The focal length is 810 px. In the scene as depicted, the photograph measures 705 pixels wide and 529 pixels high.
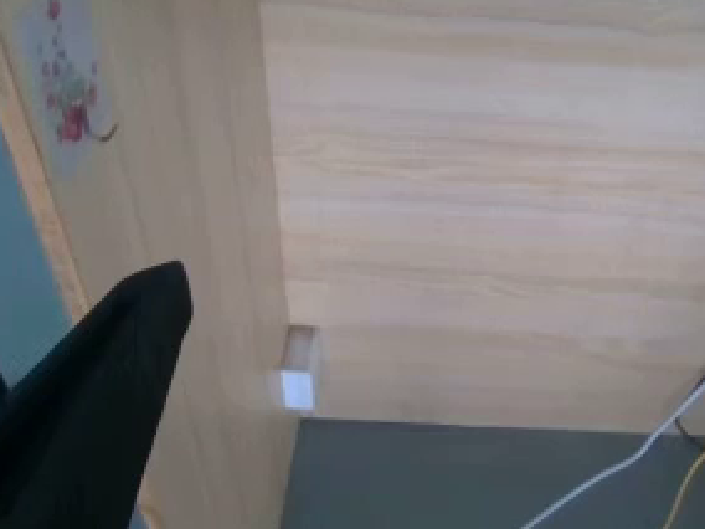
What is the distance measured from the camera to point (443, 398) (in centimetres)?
119.0

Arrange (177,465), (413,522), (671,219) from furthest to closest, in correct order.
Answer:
1. (413,522)
2. (671,219)
3. (177,465)

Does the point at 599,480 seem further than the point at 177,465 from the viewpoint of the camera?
Yes

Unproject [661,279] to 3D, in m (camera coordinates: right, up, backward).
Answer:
(0.384, -0.020, -1.013)

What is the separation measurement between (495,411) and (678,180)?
451 millimetres

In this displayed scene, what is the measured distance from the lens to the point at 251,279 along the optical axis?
863 millimetres

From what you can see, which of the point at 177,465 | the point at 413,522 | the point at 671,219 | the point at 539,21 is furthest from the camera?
the point at 413,522

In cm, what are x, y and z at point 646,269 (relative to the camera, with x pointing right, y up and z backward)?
(36.1, -0.8, -100.2)

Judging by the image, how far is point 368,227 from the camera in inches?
39.11

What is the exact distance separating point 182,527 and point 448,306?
51.1 cm

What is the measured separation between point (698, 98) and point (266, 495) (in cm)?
65.8

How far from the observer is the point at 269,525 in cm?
104.4

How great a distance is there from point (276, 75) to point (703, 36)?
1.377 ft

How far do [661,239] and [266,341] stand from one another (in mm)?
473

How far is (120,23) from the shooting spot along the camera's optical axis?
47.5 cm

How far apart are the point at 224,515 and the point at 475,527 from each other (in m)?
0.446

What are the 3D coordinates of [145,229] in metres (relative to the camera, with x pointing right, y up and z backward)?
(-0.121, 0.019, -0.526)

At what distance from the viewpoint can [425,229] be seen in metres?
0.990

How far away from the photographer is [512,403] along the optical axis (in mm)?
1189

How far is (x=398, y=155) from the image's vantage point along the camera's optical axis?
0.925 meters

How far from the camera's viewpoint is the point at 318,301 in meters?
1.080

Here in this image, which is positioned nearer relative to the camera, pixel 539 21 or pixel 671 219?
pixel 539 21
